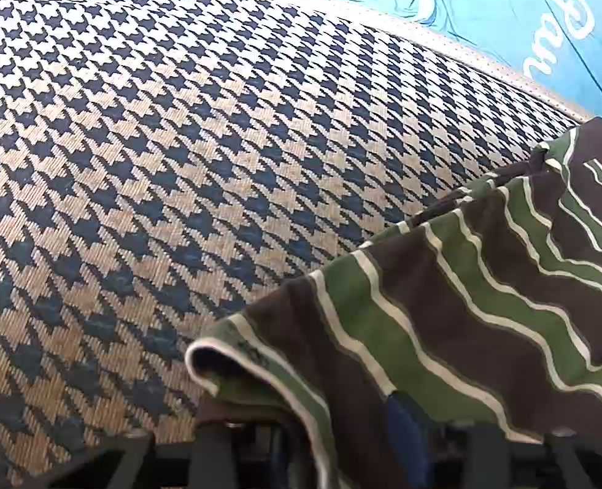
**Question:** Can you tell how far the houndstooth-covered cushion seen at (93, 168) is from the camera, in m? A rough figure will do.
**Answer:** Maybe 0.21 meters.

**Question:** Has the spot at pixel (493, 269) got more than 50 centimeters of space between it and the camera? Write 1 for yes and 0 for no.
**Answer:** 0

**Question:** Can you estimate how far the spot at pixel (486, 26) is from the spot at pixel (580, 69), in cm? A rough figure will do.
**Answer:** Approximately 14 centimeters.

